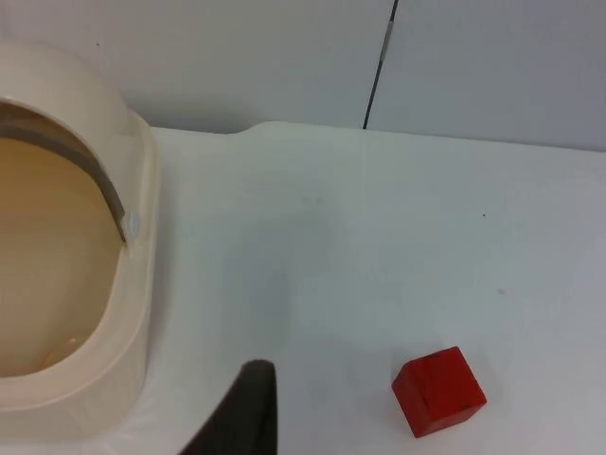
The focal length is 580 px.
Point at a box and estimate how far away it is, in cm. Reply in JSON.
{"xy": [133, 284], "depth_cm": 38.0}
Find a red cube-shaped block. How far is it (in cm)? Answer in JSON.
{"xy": [440, 389], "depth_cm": 45.4}
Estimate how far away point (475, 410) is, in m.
0.467
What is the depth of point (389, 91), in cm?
63.9
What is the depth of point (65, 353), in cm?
49.5
